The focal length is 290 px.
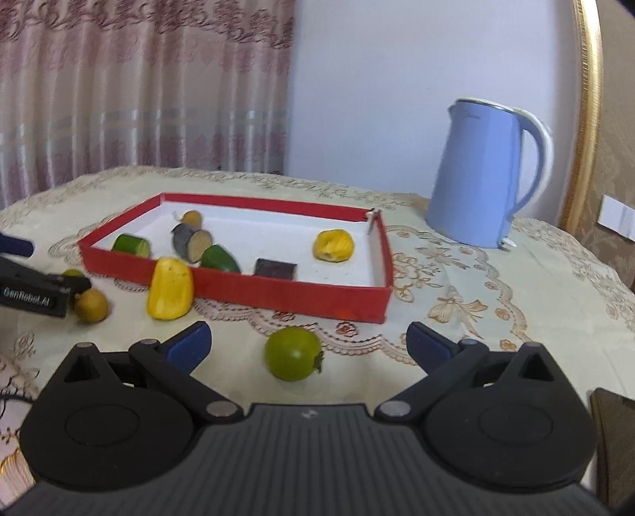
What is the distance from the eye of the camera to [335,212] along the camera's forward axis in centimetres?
39.0

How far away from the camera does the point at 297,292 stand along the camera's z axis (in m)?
0.224

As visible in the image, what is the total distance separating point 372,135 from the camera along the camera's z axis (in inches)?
46.02

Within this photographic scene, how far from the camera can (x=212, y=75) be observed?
98.9 cm

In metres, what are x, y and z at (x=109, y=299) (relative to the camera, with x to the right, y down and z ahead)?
(-0.182, 0.044, 0.224)

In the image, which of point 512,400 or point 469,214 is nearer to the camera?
point 512,400

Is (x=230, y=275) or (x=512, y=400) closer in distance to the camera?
(x=512, y=400)

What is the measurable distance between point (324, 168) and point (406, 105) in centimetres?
48.4

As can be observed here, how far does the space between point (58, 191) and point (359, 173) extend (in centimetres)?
113.4

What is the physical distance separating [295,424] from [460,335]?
217mm

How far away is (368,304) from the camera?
0.735 feet

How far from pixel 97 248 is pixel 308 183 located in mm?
478

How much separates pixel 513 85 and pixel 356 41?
680 millimetres

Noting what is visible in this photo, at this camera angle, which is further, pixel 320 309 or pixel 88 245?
pixel 88 245

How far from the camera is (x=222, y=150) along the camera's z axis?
3.938 ft

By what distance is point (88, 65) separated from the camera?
2.045ft

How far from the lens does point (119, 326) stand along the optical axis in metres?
0.195

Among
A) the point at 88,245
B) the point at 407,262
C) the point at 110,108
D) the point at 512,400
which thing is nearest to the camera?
the point at 512,400

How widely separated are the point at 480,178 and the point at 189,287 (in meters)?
0.416

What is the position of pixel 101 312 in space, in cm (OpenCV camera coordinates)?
(-16.4, 4.9, 18.9)

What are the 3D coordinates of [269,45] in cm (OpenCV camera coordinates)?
(-18.3, -95.8, 112.8)

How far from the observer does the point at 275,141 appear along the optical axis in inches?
54.70

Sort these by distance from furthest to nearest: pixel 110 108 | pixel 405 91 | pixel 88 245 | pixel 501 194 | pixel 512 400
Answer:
pixel 405 91
pixel 110 108
pixel 501 194
pixel 88 245
pixel 512 400
